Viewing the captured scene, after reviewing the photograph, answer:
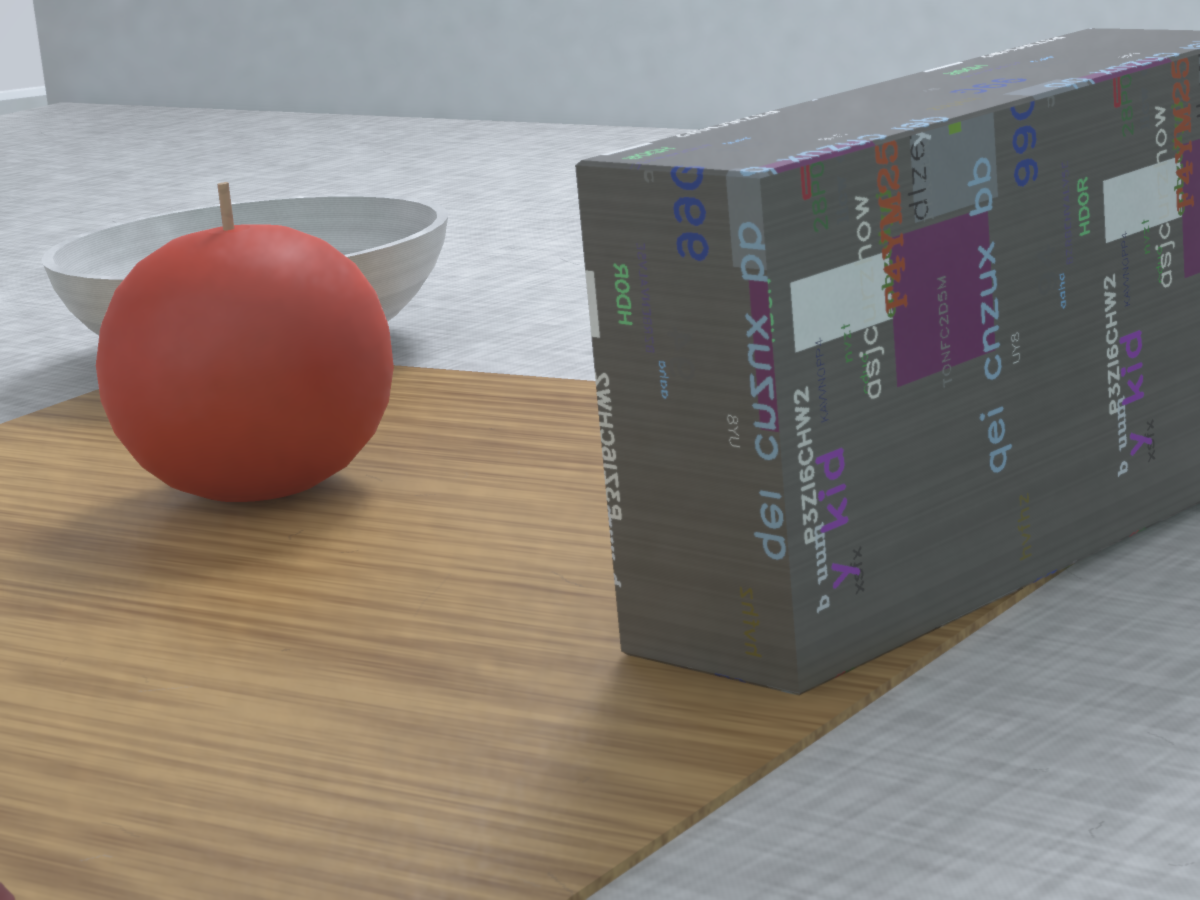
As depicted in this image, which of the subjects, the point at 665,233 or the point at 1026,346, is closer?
the point at 665,233

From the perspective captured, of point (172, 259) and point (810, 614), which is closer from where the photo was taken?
point (810, 614)

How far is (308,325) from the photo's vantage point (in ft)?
1.946

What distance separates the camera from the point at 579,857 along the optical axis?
16.40 inches

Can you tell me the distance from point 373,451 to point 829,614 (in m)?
0.202

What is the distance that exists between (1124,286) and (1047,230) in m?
0.028

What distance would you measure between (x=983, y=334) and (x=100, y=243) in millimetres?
357

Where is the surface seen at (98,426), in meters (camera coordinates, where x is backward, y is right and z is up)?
(-0.701, -0.125, 0.006)

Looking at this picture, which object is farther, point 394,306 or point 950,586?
point 394,306

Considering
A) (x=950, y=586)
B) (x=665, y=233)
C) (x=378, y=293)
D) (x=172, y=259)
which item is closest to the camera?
(x=665, y=233)

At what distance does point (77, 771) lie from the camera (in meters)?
0.470

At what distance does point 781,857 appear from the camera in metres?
0.415

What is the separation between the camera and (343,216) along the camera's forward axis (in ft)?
2.637

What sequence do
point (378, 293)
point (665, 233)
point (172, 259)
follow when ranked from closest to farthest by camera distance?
point (665, 233) < point (172, 259) < point (378, 293)

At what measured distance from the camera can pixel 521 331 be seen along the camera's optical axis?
77.0 cm

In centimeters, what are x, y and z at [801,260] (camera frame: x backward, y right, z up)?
(-45.9, 3.3, 3.1)

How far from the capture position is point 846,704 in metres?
0.467

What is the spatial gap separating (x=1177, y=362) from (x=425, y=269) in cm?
25.9

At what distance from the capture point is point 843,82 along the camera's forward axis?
40.63 inches

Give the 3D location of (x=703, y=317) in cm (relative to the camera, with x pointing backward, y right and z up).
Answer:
(-46.6, 1.7, 2.2)

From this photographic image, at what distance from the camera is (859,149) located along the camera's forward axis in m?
0.466

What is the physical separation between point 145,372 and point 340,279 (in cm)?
4.6

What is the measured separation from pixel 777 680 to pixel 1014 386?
0.074 m
